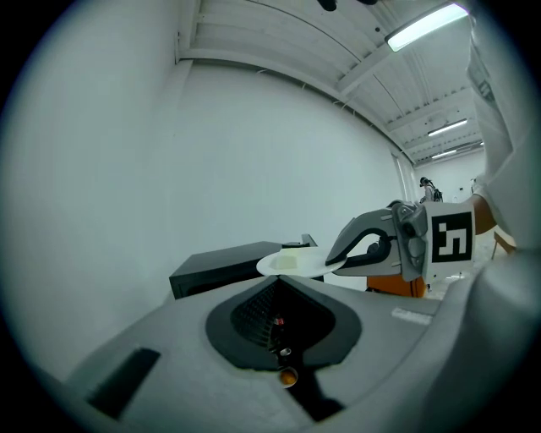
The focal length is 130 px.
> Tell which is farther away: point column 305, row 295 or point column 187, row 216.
Point column 187, row 216, I'd say.
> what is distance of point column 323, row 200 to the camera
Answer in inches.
The camera is 37.2 inches from point column 323, row 200.
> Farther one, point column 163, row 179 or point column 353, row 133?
Point column 353, row 133 is further.
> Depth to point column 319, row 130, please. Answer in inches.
Maybe 41.1 inches.
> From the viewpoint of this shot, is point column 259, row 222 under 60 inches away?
Yep
